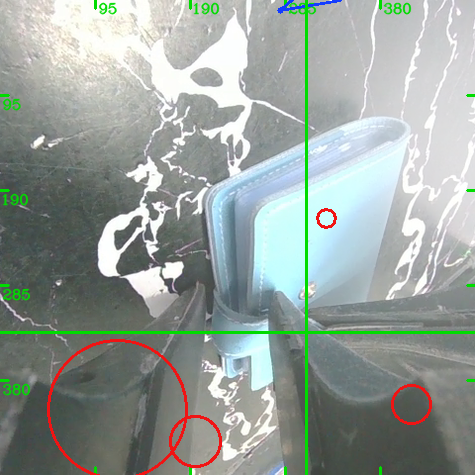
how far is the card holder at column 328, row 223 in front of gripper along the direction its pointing 14 mm
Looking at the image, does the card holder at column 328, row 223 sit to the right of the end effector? yes
